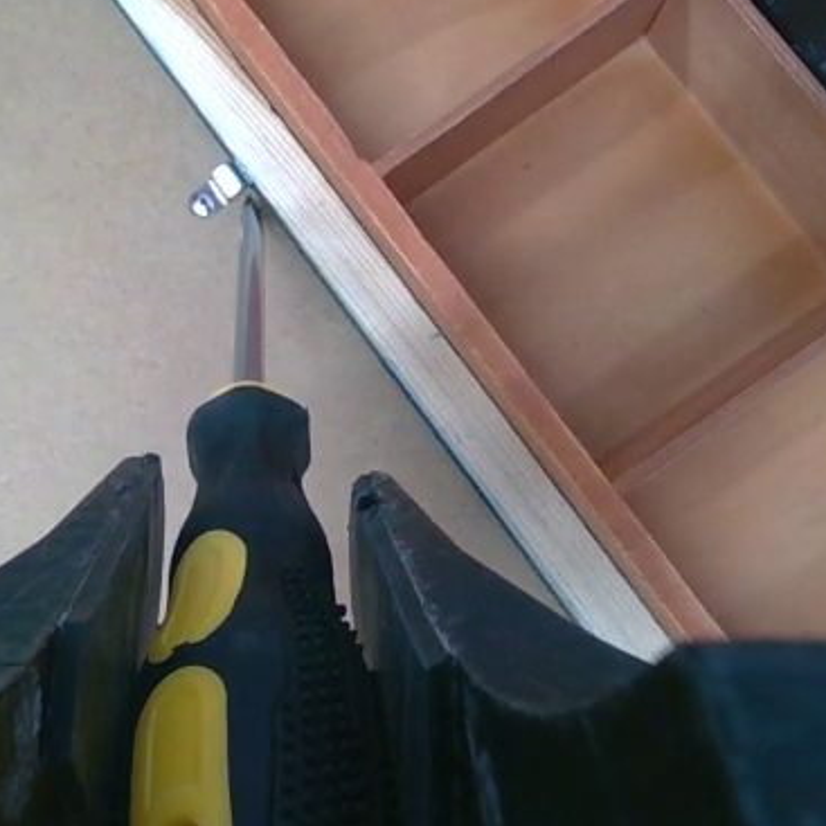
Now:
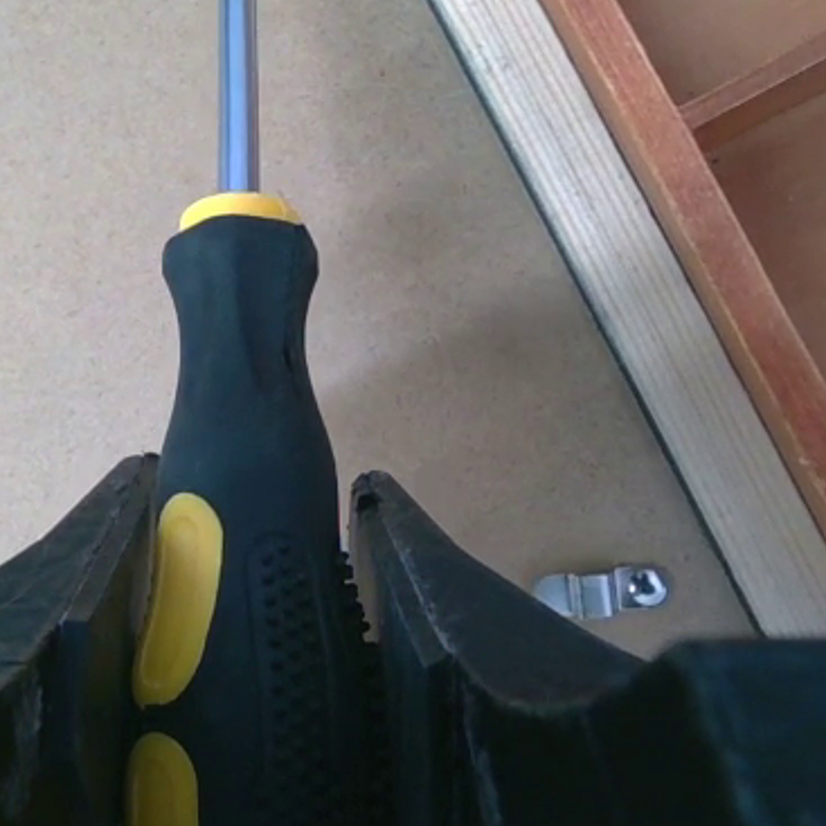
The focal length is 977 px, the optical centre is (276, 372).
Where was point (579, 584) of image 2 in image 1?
hidden
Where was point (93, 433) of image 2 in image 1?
hidden
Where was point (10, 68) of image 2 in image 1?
[78, 458]
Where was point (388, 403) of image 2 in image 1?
hidden
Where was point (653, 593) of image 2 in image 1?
hidden
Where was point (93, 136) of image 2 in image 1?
hidden
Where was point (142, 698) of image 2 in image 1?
on the gripper
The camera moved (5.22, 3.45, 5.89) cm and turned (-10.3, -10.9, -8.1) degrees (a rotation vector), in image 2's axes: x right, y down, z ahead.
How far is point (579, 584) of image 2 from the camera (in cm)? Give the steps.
Match in image 1: hidden, so can't triangulate
Depth by eye ~ 17.2 cm
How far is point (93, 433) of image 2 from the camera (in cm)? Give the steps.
Match in image 1: hidden, so can't triangulate
Depth by eye ~ 19.9 cm
